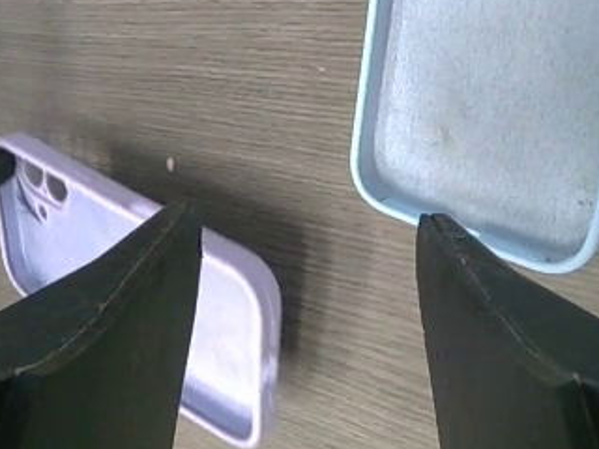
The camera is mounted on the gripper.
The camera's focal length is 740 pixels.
How far into the scene is the spot at pixel x=502, y=23, counting from the camera?
[1] 187 mm
[2] 129 mm
[1] 187 mm

How far into the scene is the spot at pixel x=32, y=418, counting from the camera?
[1] 67 mm
[2] 32 mm
[3] 141 mm
[1] 67 mm

How far into the scene is the spot at pixel x=161, y=242, counting from the camera?
[1] 121 mm
[2] 67 mm
[1] 121 mm

How far into the scene is the spot at pixel x=145, y=229, counting from the camera?
[1] 301 mm
[2] 197 mm
[3] 129 mm
[4] 461 mm
[3] 129 mm

How far into the scene is the spot at pixel x=51, y=352, counting from the camera?
[1] 78 mm
[2] 37 mm
[3] 163 mm
[1] 78 mm

How far into the scene is the spot at pixel x=94, y=128, counting from the camera?
[1] 185 mm
[2] 303 mm
[2] 303 mm

